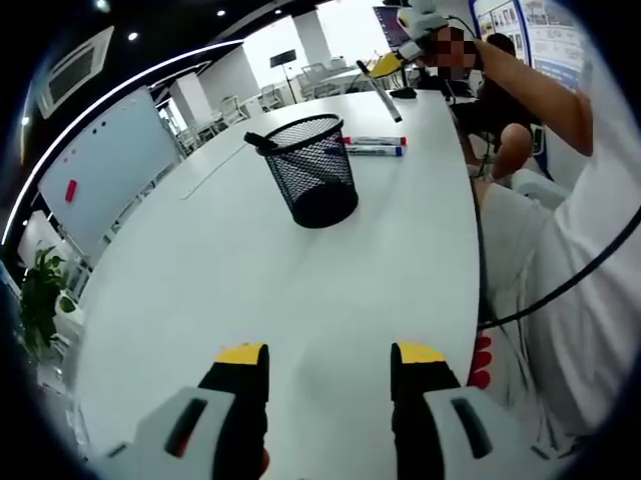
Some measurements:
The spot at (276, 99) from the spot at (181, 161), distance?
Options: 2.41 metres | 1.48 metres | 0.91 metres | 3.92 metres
3.92 metres
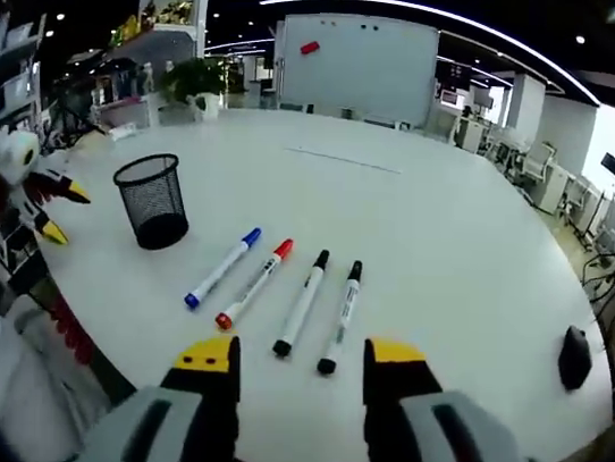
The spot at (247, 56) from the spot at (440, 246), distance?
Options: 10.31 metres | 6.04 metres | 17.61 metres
6.04 metres
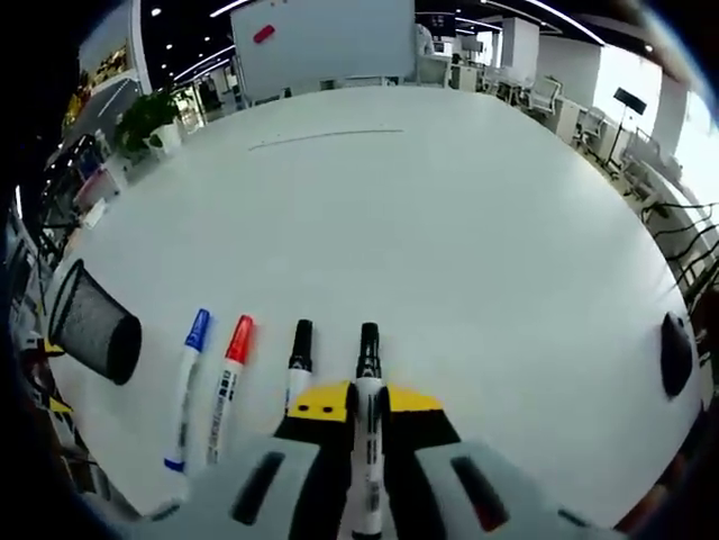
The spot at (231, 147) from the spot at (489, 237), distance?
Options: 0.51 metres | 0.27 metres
0.51 metres
